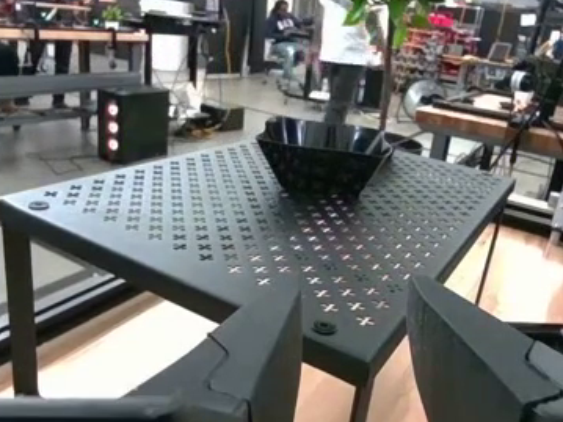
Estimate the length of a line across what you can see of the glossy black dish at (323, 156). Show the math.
Actual span ~ 8.1 cm
Edge pixels: (262, 152), (381, 166)
Span in pixels = sqrt((381 - 262)**2 + (166 - 152)**2) = 120 px
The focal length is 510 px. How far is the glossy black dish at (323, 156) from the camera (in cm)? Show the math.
Depth = focal length * actual span / span in pixels = 510 * 8.1 / 120 = 34.4 cm
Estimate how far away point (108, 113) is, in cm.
325.9
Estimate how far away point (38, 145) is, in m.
3.551
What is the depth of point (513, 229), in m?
0.737
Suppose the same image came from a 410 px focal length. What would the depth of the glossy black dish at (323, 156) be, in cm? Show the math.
Depth = focal length * actual span / span in pixels = 410 * 8.1 / 120 = 27.7 cm
